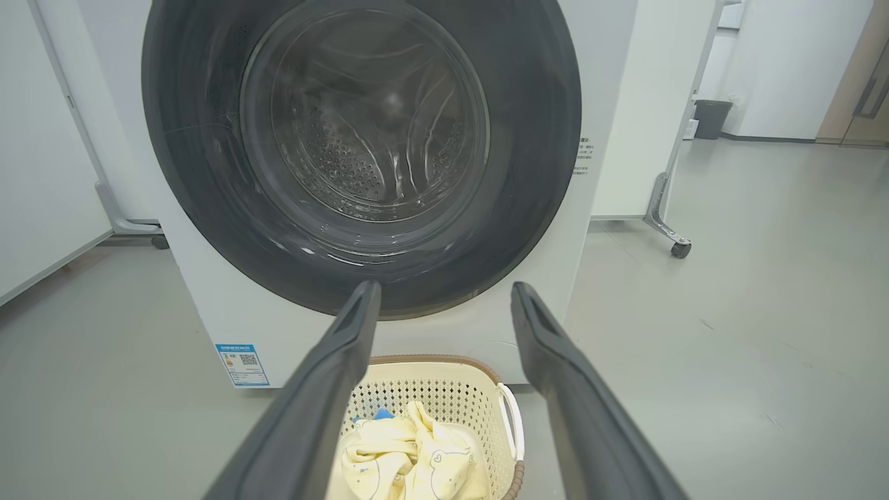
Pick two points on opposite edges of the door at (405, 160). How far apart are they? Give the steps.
Physical size ≈ 47.4 cm
Edges: (159, 160), (575, 160)
Size in pixels = 575 - 159 = 416 px
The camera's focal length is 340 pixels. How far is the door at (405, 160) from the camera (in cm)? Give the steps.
Depth = focal length * physical size / size in pixels = 340 * 47.4 / 416 = 38.7 cm
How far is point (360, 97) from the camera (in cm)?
42.5
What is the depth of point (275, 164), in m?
0.438
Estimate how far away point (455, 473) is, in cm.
43.0
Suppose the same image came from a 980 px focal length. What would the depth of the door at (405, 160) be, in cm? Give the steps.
Depth = focal length * physical size / size in pixels = 980 * 47.4 / 416 = 111.7 cm
